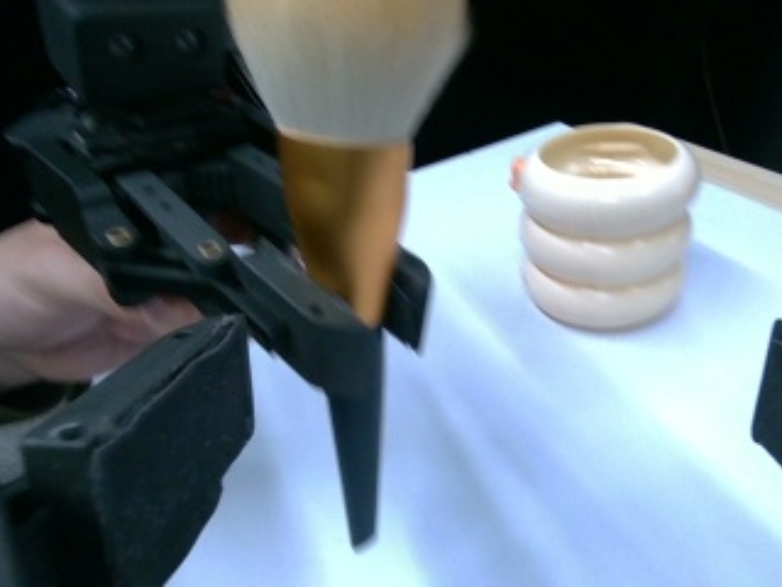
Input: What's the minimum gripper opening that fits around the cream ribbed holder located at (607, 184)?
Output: 9.5cm, roughly.
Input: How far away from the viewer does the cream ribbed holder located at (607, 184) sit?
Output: 27.1cm from the camera.
